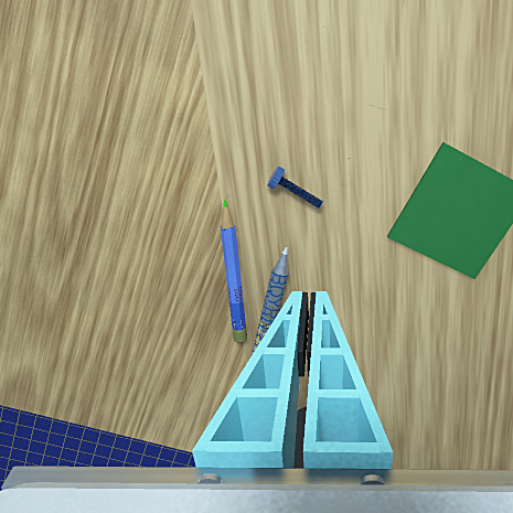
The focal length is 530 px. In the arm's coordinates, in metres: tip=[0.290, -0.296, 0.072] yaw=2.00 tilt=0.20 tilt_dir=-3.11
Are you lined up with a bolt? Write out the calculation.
Bolt: pixel (292, 188)
Where the gripper would land: (304, 200)
Gap right in the picture ≈ -0.006 m
Gap up in the picture ≈ 0.009 m
Picture right, in the arm's axes = (cos(yaw), sin(yaw)) = (cos(2.00), sin(2.00)) = (-0.416, 0.909)
Picture up, in the arm's axes = (-sin(yaw), cos(yaw)) = (-0.909, -0.416)
Move = gap right × picture right + gap up × picture up = -0.006 × (-0.416, 0.909) + 0.009 × (-0.909, -0.416) = (-0.006, -0.009) m
Target = tip + move = (0.290, -0.296) + (-0.006, -0.009) = (0.284, -0.305) m
Distance to move = √((-0.006)² + (-0.009)²) = 0.011 m
Lined up (within 0.02 m)? 0.011 < 0.02, so yes
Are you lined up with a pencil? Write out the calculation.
Pencil: pixel (233, 276)
Where the gripper would land: (304, 200)
Gap right in the picture ≈ -0.041 m
Gap up in the picture ≈ -0.041 m
Picture right, in the arm's axes = (cos(yaw), sin(yaw)) = (cos(2.00), sin(2.00)) = (-0.416, 0.909)
Picture up, in the arm's axes = (-sin(yaw), cos(yaw)) = (-0.909, -0.416)
Move = gap right × picture right + gap up × picture up = -0.041 × (-0.416, 0.909) + (-0.041) × (-0.909, -0.416) = (0.054, -0.020) m
Target = tip + move = (0.290, -0.296) + (0.054, -0.020) = (0.344, -0.316) m
Distance to move = √(0.054² + (-0.020)²) = 0.058 m
Lined up (within 0.02 m)? 0.058 ≥ 0.02, so no
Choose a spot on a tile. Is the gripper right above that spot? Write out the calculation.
Tile: pixel (459, 211)
Where the gripper would land: (304, 200)
Gap right in the picture ≈ 0.086 m
Gap up in the picture ≈ -0.007 m
Picture right, in the arm's axes = (cos(yaw), sin(yaw)) = (cos(2.00), sin(2.00)) = (-0.416, 0.909)
Picture up, in the arm's axes = (-sin(yaw), cos(yaw)) = (-0.909, -0.416)
Move = gap right × picture right + gap up × picture up = 0.086 × (-0.416, 0.909) + (-0.007) × (-0.909, -0.416) = (-0.029, 0.081) m
Target = tip + move = (0.290, -0.296) + (-0.029, 0.081) = (0.261, -0.215) m
Distance to move = √((-0.029)² + 0.081²) = 0.086 m
Lined up (within 0.02 m)? 0.086 ≥ 0.02, so no
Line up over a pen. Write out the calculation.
Pen: pixel (273, 297)
Where the gripper would land: (304, 200)
Gap right in the picture ≈ -0.019 m
Gap up in the picture ≈ -0.054 m
Picture right, in the arm's axes = (cos(yaw), sin(yaw)) = (cos(2.00), sin(2.00)) = (-0.416, 0.909)
Picture up, in the arm's axes = (-sin(yaw), cos(yaw)) = (-0.909, -0.416)
Move = gap right × picture right + gap up × picture up = -0.019 × (-0.416, 0.909) + (-0.054) × (-0.909, -0.416) = (0.057, 0.005) m
Target = tip + move = (0.290, -0.296) + (0.057, 0.005) = (0.347, -0.291) m
Distance to move = √(0.057² + 0.005²) = 0.057 m
Already lined up (within 0.02 m)? 0.057 ≥ 0.02, so no
